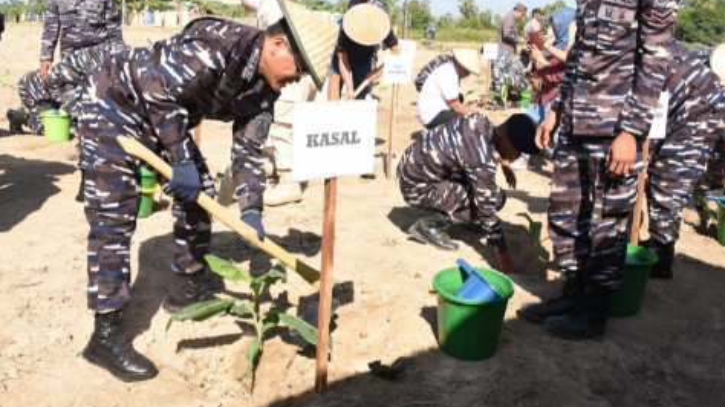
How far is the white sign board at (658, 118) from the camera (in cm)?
416.8
